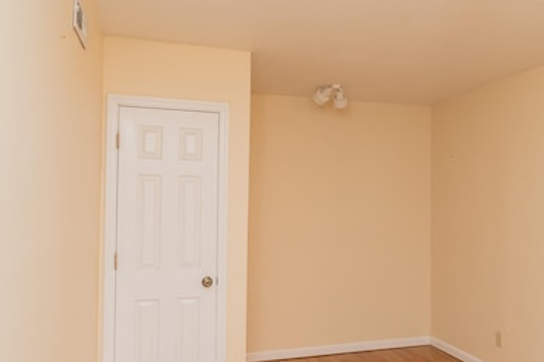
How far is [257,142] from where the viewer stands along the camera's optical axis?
457cm

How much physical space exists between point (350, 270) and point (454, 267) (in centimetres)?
102

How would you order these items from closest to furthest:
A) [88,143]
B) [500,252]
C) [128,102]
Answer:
1. [88,143]
2. [128,102]
3. [500,252]

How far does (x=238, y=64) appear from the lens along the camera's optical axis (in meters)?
3.34

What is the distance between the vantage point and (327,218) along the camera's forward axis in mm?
4698

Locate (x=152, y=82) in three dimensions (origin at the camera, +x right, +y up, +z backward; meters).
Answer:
(-0.76, 0.64, -3.22)

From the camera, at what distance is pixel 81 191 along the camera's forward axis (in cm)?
251

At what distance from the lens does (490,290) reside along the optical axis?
387 centimetres

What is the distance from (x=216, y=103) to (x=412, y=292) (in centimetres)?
295

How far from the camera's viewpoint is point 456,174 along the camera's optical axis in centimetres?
443

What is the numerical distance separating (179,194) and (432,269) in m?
2.92

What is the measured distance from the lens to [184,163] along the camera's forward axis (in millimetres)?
3269

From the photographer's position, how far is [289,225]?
15.1ft

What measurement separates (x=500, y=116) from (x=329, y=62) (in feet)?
5.13

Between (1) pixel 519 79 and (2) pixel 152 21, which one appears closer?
(2) pixel 152 21

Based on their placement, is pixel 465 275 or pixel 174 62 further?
pixel 465 275

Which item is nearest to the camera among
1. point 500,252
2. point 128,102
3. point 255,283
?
point 128,102

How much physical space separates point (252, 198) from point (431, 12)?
253 centimetres

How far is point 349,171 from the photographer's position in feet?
15.6

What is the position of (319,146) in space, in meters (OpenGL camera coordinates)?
(0.48, 0.35, -4.70)

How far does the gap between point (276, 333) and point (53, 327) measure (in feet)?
9.46

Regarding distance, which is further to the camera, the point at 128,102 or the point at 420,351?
the point at 420,351

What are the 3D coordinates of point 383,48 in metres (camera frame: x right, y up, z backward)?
(0.77, 0.92, -3.20)
